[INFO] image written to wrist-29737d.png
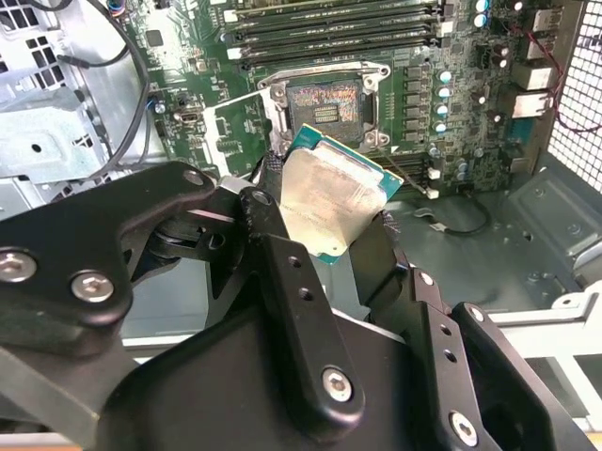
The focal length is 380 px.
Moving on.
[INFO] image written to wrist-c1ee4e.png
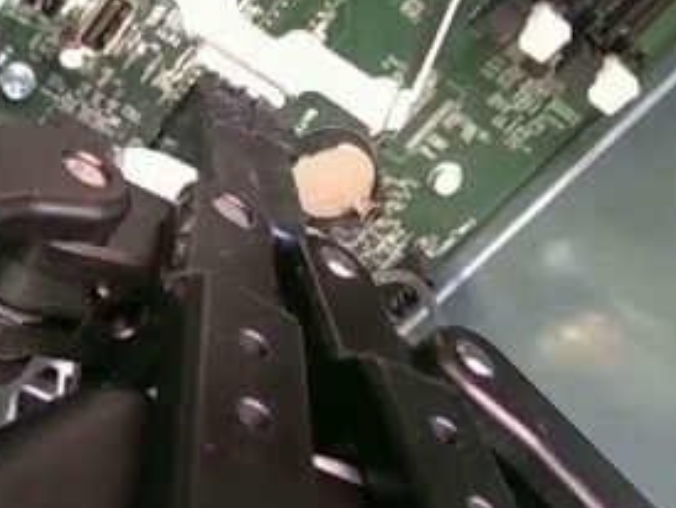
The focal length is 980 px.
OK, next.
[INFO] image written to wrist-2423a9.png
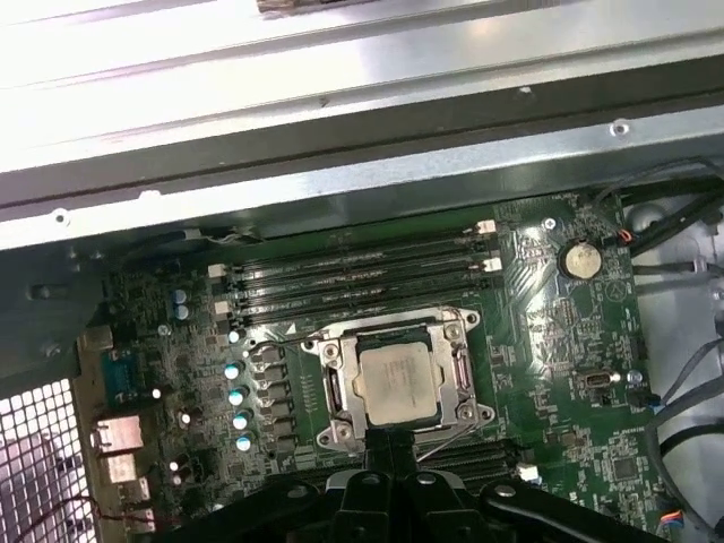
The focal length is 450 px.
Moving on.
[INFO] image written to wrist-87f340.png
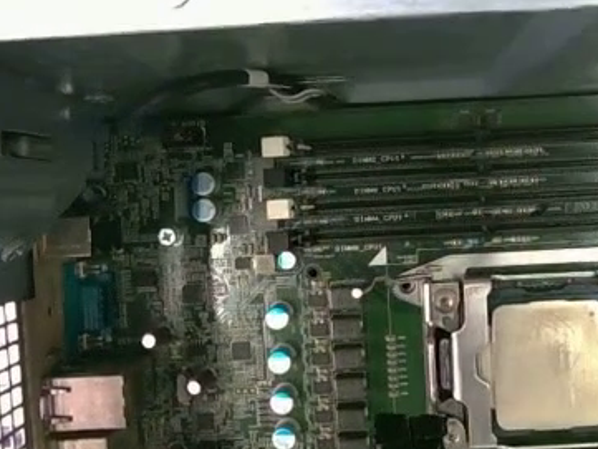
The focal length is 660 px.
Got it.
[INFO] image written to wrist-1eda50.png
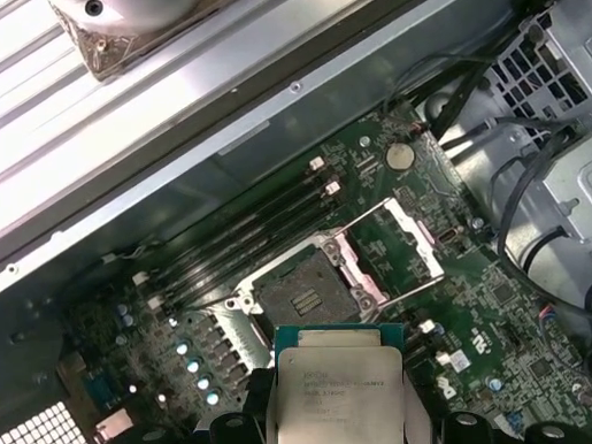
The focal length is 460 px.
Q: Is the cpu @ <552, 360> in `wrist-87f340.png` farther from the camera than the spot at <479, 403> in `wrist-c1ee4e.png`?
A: Yes.
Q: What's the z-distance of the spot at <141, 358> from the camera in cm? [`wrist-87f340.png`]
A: About 22.9 centimetres.
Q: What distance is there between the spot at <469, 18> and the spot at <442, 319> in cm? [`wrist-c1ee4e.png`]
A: About 7.2 centimetres.
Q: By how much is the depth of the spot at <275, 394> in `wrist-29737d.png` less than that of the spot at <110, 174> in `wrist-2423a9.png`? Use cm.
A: 4.5 centimetres.
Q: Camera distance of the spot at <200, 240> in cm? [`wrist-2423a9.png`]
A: About 23.4 centimetres.
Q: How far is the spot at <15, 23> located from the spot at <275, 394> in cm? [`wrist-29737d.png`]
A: About 31.6 centimetres.
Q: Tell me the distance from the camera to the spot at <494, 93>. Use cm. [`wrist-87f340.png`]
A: About 21.4 centimetres.
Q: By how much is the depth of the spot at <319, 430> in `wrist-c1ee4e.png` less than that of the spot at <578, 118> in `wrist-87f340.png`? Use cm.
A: 10.9 centimetres.
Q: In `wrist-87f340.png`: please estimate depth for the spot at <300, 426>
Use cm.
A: About 23.4 centimetres.
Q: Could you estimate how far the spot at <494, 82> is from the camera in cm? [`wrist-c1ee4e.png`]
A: About 22.4 centimetres.
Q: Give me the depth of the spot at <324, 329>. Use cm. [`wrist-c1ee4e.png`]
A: About 11.5 centimetres.
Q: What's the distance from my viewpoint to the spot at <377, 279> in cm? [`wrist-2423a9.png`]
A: About 25.5 centimetres.
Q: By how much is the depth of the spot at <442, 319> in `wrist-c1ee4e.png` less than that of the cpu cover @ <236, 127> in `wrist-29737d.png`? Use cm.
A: 6.9 centimetres.
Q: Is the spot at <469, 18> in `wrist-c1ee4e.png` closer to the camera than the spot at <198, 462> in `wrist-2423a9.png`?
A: Yes.
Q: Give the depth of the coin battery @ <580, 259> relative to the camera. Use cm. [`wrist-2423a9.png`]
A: About 25.0 centimetres.
